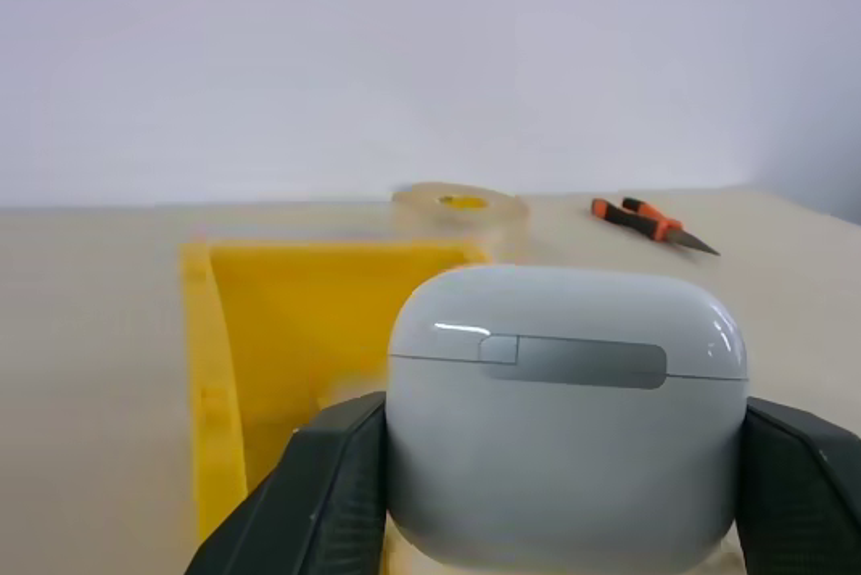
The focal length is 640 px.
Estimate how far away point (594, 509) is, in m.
0.087
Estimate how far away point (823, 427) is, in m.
0.080
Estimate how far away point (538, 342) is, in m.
0.085
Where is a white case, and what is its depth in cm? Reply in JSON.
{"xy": [564, 413], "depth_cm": 8.6}
